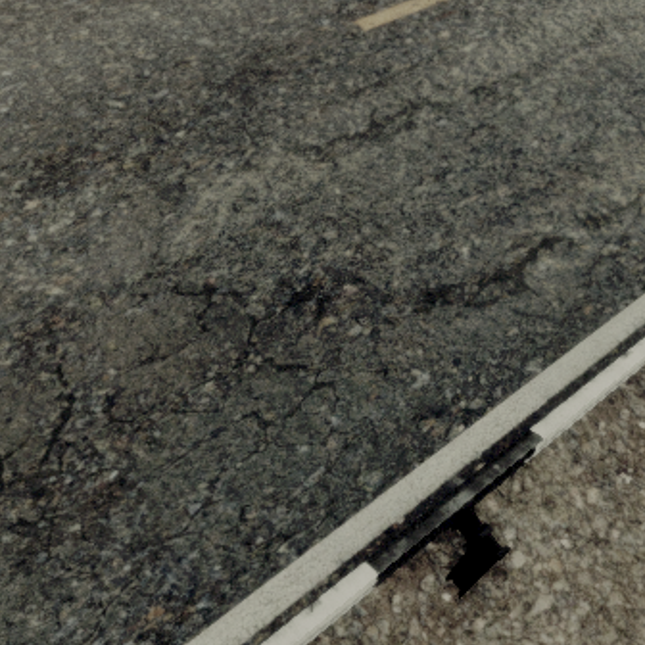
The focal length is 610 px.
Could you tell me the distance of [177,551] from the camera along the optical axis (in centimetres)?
323

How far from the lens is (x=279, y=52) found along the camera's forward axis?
560 cm

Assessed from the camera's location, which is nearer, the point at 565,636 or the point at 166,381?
the point at 565,636

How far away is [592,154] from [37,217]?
4.27m

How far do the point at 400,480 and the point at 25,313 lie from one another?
2523 mm

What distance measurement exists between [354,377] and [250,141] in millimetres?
2202

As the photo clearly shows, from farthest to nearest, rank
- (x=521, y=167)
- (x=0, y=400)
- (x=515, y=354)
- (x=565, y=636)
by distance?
1. (x=521, y=167)
2. (x=515, y=354)
3. (x=0, y=400)
4. (x=565, y=636)

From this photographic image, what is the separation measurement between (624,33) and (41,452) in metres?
6.25

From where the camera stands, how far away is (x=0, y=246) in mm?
4299

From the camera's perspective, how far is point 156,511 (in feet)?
11.0

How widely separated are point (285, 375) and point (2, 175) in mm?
2578

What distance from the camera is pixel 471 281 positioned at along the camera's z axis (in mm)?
4256

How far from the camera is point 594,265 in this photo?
439cm

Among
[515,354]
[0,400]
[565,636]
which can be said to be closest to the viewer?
[565,636]

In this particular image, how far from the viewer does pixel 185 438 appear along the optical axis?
11.7 feet

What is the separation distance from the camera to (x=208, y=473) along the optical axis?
3.46 m

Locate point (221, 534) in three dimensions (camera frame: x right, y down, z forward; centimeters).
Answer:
(-52, 115, 328)

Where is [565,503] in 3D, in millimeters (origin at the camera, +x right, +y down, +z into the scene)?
(1483, 1105, 3533)

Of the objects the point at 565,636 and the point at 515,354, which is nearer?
the point at 565,636

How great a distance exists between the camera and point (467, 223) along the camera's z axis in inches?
179

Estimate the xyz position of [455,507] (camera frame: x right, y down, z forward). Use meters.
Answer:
(0.59, 0.81, 2.58)

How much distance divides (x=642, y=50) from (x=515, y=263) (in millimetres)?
3131
